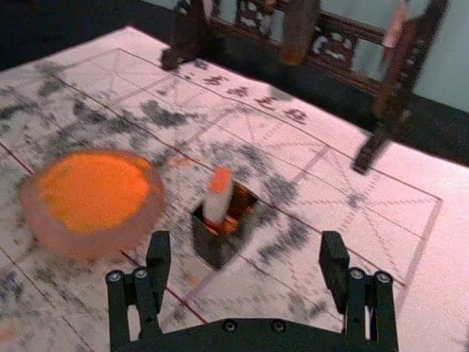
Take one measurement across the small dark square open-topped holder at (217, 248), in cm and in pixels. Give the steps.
Physical size ≈ 5.3 cm
Edges: (195, 251), (253, 194)
Size in the image = sqrt((253 - 195)^2 + (251 - 194)^2) = 81 px
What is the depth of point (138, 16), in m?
0.577
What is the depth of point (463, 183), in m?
0.315
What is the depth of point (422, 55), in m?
0.291
